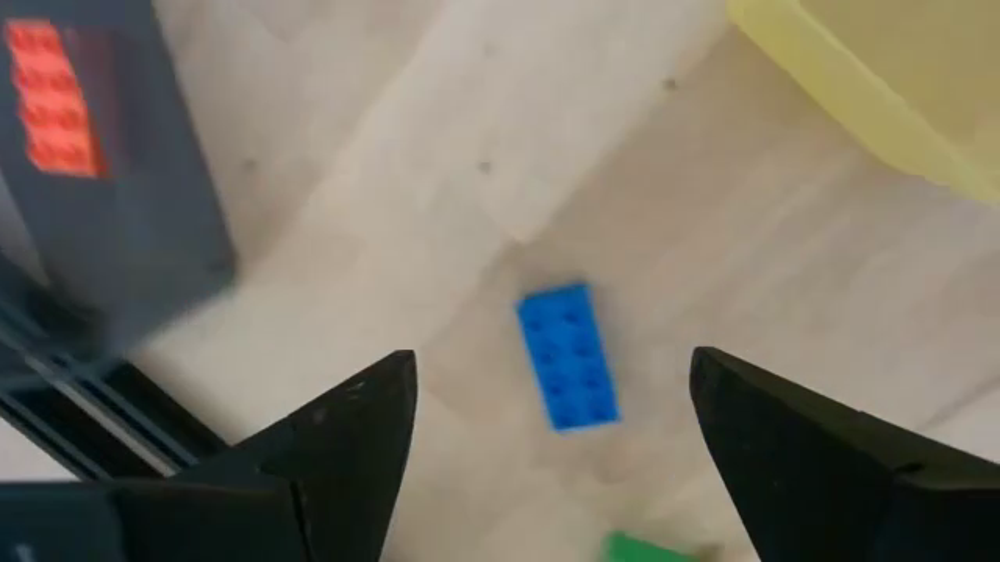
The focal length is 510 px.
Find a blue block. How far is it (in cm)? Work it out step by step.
Position in the image: (569, 358)
Edge pixels: (550, 289), (585, 427)
Size in pixels = √((585 - 550)² + (427 - 289)²) = 142 px
True size ≈ 6.6 cm
Distance = focal length × true size / size in pixels = 510 × 6.6 / 142 = 23.7 cm
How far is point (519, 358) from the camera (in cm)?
25.1
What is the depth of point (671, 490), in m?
0.259
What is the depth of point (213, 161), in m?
0.245
